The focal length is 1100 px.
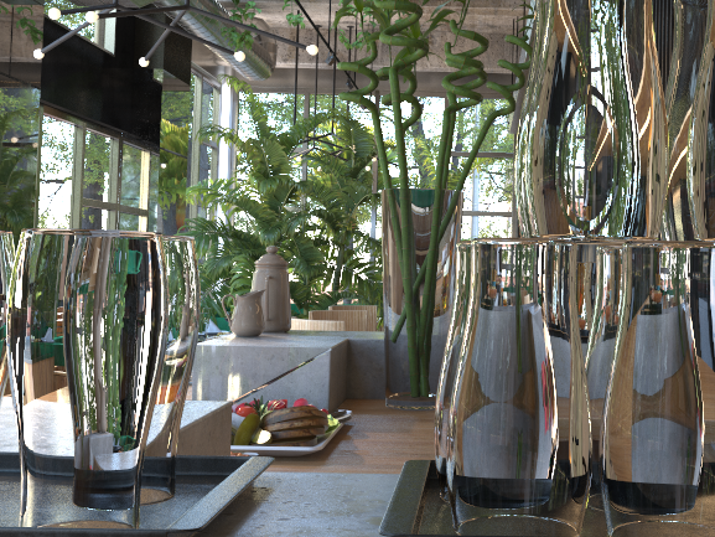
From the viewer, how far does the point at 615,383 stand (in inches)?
29.8

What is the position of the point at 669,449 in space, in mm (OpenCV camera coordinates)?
(207, 121, 719)

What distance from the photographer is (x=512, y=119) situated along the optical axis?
266 inches

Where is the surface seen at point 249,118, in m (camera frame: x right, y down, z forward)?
(-1.47, -2.07, 15.40)

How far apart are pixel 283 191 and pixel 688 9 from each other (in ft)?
34.9

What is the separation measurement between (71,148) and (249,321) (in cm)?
767

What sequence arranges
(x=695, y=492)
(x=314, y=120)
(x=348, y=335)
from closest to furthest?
(x=695, y=492)
(x=348, y=335)
(x=314, y=120)

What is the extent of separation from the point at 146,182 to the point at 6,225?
11.3ft

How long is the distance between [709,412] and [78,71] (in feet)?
31.4

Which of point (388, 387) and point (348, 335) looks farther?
point (348, 335)

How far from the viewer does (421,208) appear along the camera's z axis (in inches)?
101

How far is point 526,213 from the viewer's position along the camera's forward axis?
0.86m

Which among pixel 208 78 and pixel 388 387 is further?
pixel 208 78

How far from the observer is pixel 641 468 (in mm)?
729

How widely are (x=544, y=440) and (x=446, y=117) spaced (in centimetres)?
188

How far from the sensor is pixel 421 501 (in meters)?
0.84

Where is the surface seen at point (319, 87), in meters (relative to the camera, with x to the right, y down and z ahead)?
(-0.52, -2.49, 15.20)

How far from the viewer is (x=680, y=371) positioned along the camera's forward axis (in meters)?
0.72

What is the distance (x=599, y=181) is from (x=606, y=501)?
223 millimetres

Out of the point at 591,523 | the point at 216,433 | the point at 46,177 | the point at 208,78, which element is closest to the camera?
the point at 591,523

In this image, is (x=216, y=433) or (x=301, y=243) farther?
(x=301, y=243)

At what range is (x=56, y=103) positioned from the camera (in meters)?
9.31

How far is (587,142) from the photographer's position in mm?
735
